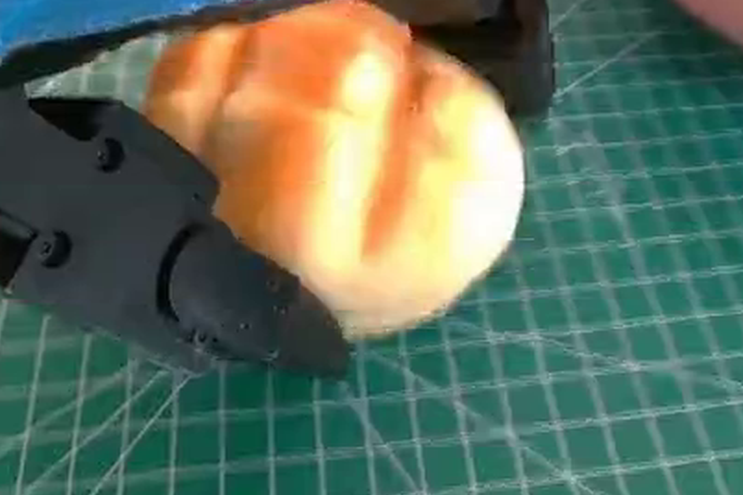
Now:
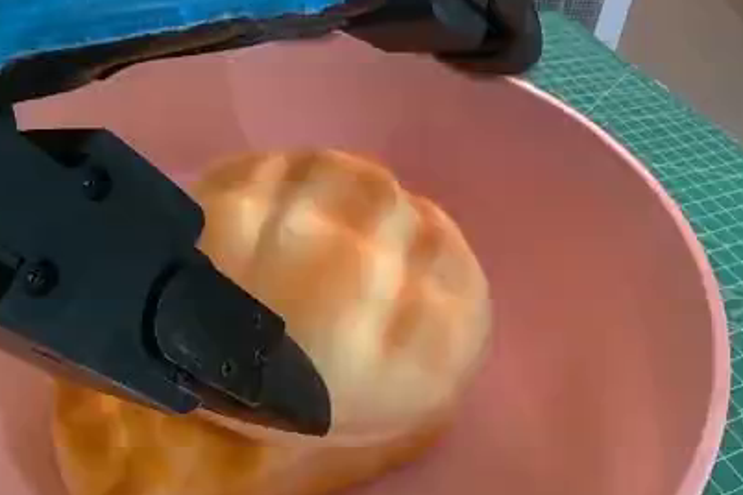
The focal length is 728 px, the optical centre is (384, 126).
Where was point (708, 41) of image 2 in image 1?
out of view
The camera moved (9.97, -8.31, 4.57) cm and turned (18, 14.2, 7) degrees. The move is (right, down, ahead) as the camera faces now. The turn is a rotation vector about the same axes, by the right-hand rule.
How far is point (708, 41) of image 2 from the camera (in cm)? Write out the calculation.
Match in image 1: out of view, so can't triangulate
Depth by eye ≈ 238.4 cm
